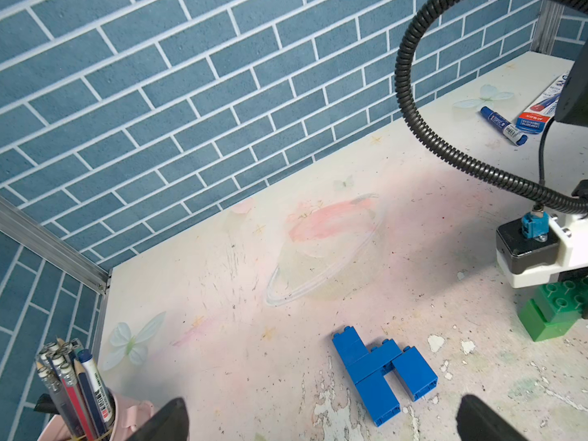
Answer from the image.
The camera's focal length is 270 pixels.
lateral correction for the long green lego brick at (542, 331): right
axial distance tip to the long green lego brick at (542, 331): 6.1 inches
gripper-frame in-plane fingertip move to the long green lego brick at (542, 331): 9.1 inches right, 4.7 inches down
